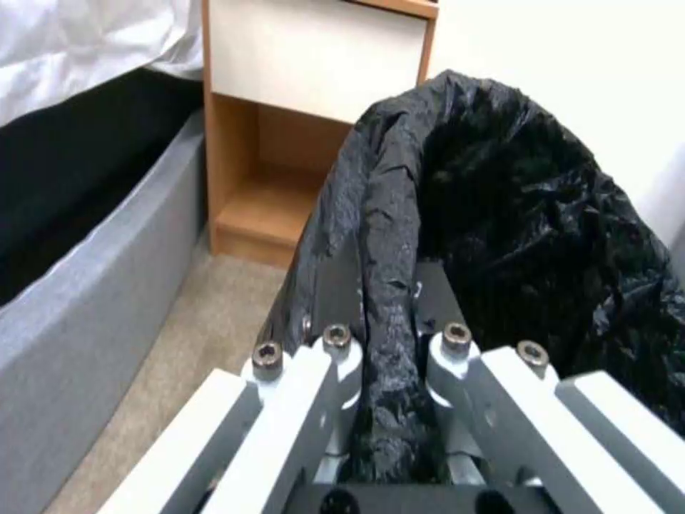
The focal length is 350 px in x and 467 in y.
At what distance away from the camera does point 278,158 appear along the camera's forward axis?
3.255 feet

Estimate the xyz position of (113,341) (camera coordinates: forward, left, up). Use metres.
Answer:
(0.471, 0.312, -0.088)

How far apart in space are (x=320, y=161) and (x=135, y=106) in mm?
511

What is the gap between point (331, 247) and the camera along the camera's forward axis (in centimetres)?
12.7

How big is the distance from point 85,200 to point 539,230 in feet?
1.725

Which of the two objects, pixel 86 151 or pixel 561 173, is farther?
pixel 86 151

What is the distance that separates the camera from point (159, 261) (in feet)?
1.895

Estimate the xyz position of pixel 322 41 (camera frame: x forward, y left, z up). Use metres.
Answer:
(0.579, 0.034, 0.268)

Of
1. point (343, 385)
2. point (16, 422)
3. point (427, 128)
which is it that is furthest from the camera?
point (16, 422)

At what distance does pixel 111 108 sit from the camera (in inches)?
19.28

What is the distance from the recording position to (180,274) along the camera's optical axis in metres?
0.674

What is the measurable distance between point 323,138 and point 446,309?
0.892m

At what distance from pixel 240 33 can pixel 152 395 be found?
1.510 feet

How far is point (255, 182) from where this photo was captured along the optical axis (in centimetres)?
89.3

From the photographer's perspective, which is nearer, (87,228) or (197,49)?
(87,228)

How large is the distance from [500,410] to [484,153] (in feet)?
0.440

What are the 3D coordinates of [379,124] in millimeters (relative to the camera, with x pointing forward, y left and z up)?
(152, -16, 43)

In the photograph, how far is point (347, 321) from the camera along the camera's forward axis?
0.323ft

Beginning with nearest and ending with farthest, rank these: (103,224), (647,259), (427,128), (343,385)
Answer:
(343,385) → (427,128) → (647,259) → (103,224)

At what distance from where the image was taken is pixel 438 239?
209 millimetres

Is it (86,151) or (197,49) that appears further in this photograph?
(197,49)

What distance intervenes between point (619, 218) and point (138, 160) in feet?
2.058

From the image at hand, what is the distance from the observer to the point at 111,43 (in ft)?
1.372
